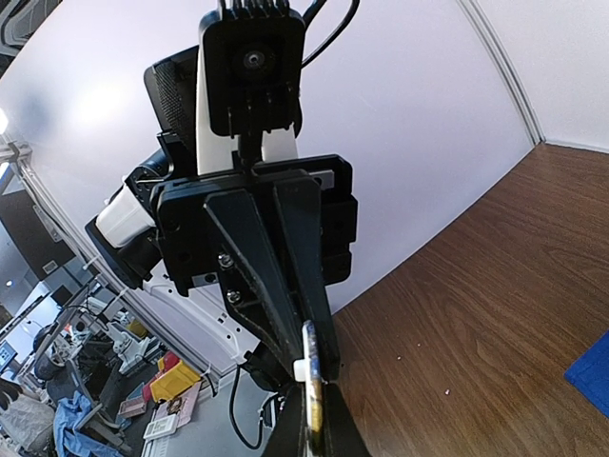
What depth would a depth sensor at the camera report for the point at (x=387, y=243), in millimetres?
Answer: Roughly 665 mm from the viewpoint.
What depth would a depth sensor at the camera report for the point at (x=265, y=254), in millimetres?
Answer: Roughly 113 mm from the viewpoint.
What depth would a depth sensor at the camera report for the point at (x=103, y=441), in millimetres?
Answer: Roughly 1320 mm from the viewpoint.
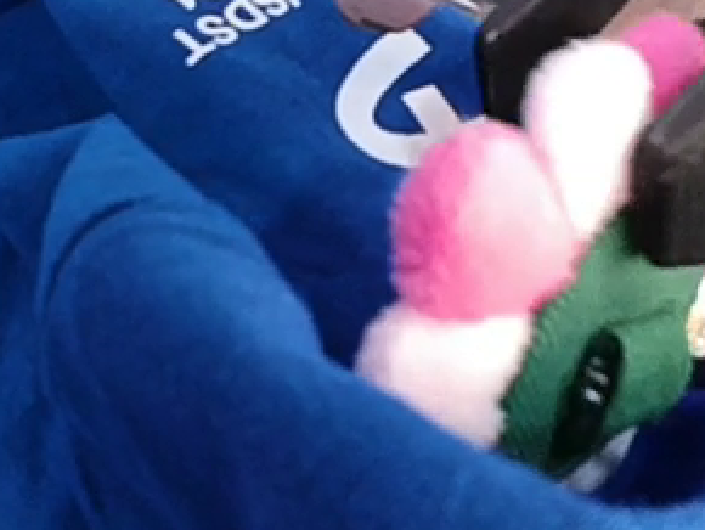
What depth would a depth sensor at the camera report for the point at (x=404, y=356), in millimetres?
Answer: Roughly 68 mm from the viewpoint.
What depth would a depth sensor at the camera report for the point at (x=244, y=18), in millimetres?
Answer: Roughly 143 mm from the viewpoint.
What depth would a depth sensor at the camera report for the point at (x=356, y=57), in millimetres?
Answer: Roughly 145 mm from the viewpoint.
